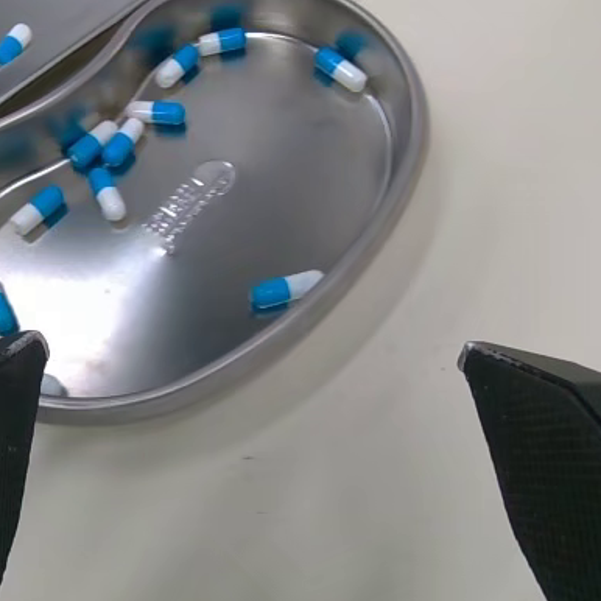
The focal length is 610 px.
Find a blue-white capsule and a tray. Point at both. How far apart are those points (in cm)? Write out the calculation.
Blue-white capsule: pixel (229, 39), depth ≈ 22.5 cm
Tray: pixel (301, 164), depth ≈ 20.8 cm
Offset in the image plane ≈ 5.6 cm
Depth offset = 22.5 - 20.8 = 1.7 cm
Total distance = sqrt(offset in the image plane^2 + depth offset^2) = sqrt(5.6^2 + 1.7^2) = 5.9 cm
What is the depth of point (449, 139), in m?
0.21
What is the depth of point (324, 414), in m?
0.17
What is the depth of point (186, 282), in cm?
18.9
